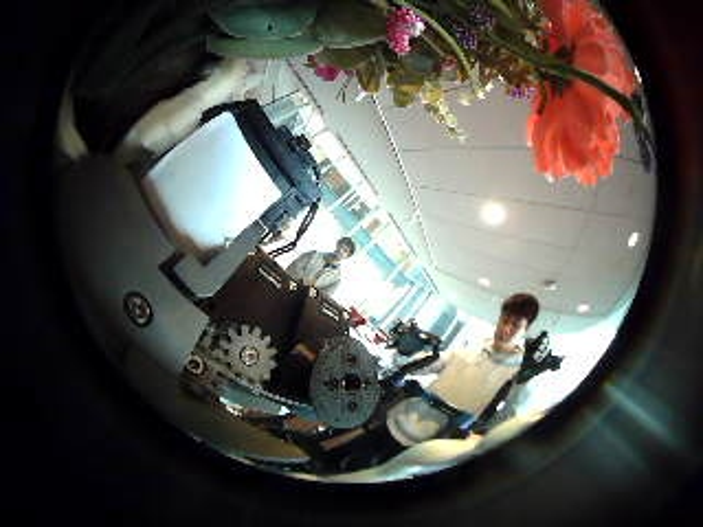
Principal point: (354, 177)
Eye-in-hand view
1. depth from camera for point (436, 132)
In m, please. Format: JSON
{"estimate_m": 1.58}
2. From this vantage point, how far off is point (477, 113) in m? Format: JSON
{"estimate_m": 1.14}
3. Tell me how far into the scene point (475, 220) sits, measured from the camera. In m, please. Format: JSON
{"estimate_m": 1.76}
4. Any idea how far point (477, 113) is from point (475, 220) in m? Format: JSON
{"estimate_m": 1.34}
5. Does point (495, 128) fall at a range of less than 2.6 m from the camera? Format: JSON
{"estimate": true}
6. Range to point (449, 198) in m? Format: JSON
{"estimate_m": 1.94}
